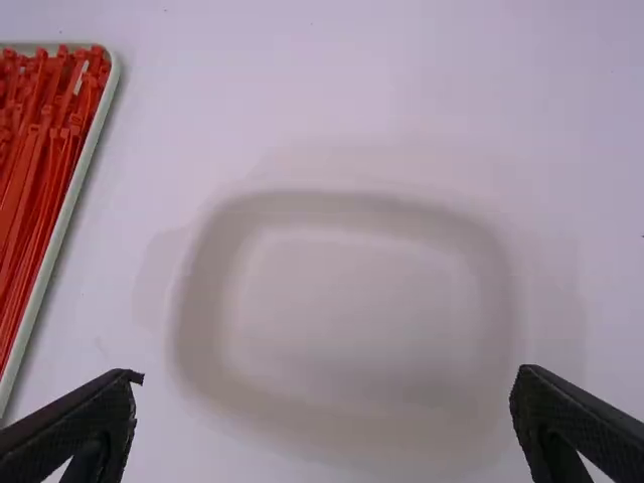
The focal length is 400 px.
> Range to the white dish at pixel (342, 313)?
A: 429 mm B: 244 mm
B
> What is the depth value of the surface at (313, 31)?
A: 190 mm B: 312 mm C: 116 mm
B
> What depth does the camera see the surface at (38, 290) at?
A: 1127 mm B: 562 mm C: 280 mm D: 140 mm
C
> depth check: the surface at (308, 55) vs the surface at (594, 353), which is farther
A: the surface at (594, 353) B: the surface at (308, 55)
B
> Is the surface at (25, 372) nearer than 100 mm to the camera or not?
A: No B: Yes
A
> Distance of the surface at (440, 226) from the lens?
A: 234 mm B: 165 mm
A
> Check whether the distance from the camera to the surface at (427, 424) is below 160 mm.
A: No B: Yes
A
